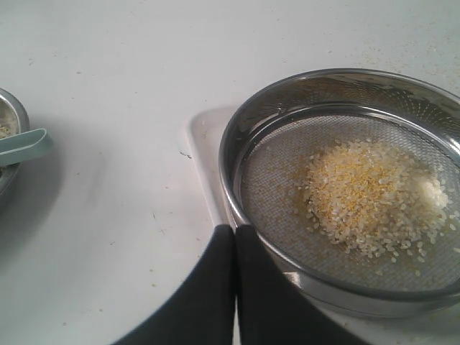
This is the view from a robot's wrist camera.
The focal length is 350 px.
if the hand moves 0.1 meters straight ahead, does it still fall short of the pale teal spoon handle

Yes.

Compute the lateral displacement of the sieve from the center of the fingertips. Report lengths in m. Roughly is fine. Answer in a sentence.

The TCP must translate sideways to align with the sieve, by 0.06 meters right.

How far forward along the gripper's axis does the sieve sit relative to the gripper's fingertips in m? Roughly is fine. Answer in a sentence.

The approach-axis offset between the TCP and the sieve is 0.23 meters.

